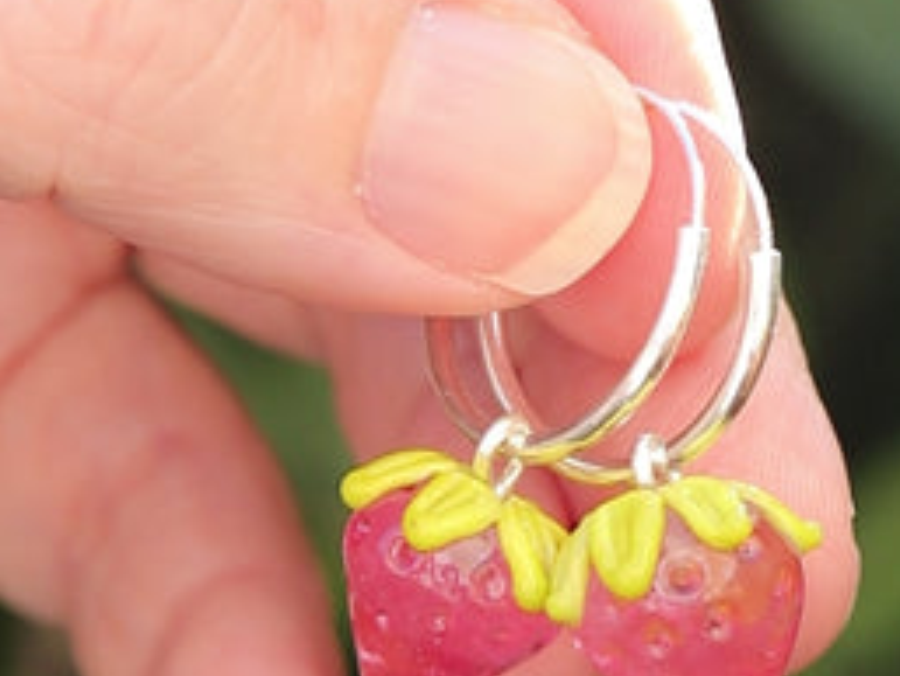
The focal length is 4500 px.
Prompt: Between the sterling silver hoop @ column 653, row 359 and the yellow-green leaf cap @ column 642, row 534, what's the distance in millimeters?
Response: Best guess: 10 mm.

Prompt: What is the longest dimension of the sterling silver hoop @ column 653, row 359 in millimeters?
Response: It's 20 mm long.

